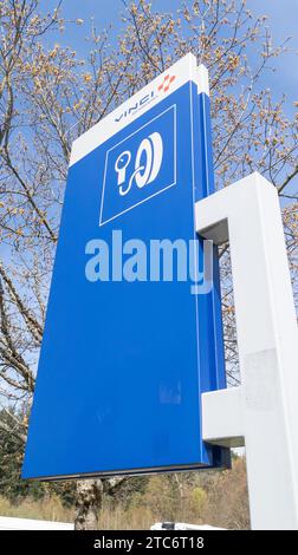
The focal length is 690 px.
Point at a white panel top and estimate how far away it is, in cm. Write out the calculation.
Position in the image: (141, 104)
Endpoints: (70, 158), (202, 65)
Apparent size = √((202 - 70)² + (158 - 65)²) = 161 px
Real size ≈ 74.0 cm
Distance from the camera = focal length · real size / apparent size = 690 · 74.0 / 161 = 317.1 cm
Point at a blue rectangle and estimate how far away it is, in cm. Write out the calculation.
Position in the image: (125, 322)
Endpoints: (108, 471), (154, 106)
Apparent size = √((154 - 108)² + (471 - 106)²) = 368 px
Real size ≈ 146.6 cm
Distance from the camera = focal length · real size / apparent size = 690 · 146.6 / 368 = 274.9 cm
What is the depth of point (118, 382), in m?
2.633
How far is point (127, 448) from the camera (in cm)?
249.4
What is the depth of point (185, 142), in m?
2.833
